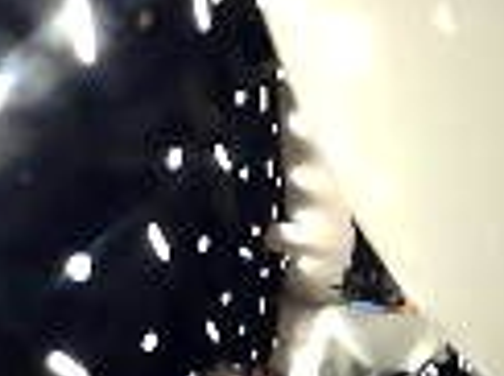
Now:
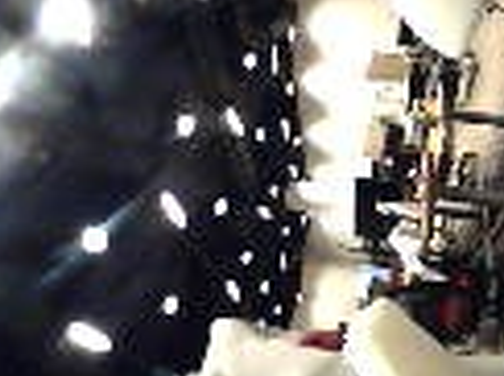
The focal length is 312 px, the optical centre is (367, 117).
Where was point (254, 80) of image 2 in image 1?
[243, 117]
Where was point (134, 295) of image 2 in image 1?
[116, 326]
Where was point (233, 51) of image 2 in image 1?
[225, 85]
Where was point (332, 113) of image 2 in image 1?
[314, 157]
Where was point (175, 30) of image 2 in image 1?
[171, 59]
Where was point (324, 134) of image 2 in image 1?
[305, 177]
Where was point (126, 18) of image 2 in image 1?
[126, 40]
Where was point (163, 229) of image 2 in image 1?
[146, 260]
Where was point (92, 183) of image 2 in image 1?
[85, 201]
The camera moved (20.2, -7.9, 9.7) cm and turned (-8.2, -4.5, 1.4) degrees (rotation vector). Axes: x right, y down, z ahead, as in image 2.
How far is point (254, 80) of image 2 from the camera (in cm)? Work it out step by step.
In image 1: (243, 117)
Lens distortion: too large to triangulate
Estimated depth ≈ 514.3 cm
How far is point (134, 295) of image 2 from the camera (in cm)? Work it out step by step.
In image 1: (116, 326)
Lens distortion: too large to triangulate
Estimated depth ≈ 284.0 cm
